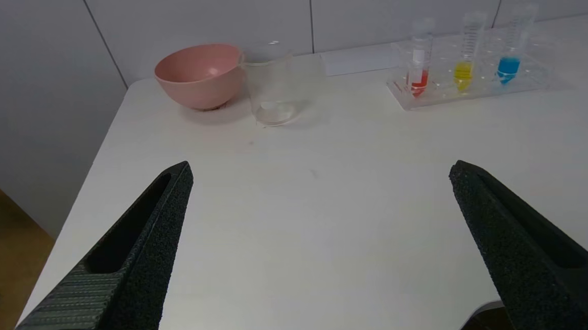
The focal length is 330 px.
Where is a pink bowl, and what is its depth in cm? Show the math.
Position in the image: (209, 84)
Edge pixels: (159, 83), (243, 72)
Span in pixels = sqrt((243 - 159)**2 + (83 - 72)**2) = 85 px
Actual span ~ 12.8 cm
Depth = focal length * actual span / span in pixels = 330 * 12.8 / 85 = 49.7 cm
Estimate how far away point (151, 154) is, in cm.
48.8
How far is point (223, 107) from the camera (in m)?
0.561
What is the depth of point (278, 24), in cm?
65.1
